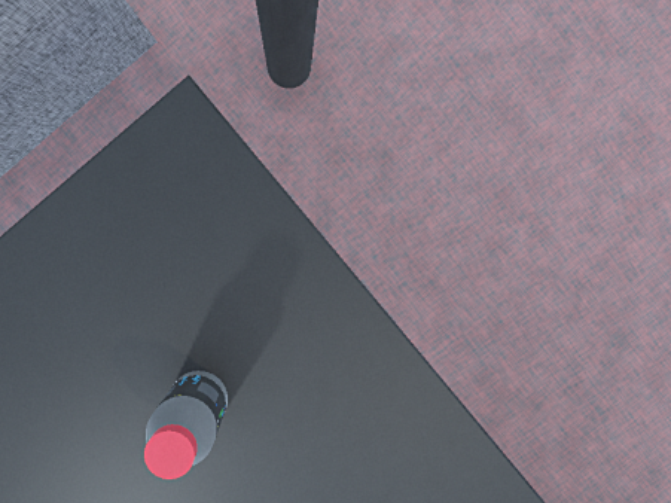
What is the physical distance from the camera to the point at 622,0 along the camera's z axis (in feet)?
4.581

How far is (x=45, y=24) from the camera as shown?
0.966 metres

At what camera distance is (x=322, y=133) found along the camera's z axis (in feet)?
4.493

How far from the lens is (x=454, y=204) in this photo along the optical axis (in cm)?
139.4

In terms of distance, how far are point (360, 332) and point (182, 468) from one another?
0.185m

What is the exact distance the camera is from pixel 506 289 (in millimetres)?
1410

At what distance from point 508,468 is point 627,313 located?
1.019m

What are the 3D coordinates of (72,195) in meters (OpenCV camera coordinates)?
(-0.202, -0.043, 0.502)

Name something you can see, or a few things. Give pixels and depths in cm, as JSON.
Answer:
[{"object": "bottle", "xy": [185, 424], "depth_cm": 40.8}]

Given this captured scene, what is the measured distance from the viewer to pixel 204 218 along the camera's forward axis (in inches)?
20.06

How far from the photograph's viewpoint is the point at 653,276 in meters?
1.429

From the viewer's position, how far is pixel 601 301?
1424mm

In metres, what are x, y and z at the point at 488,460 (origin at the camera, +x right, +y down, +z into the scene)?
(0.125, 0.171, 0.533)
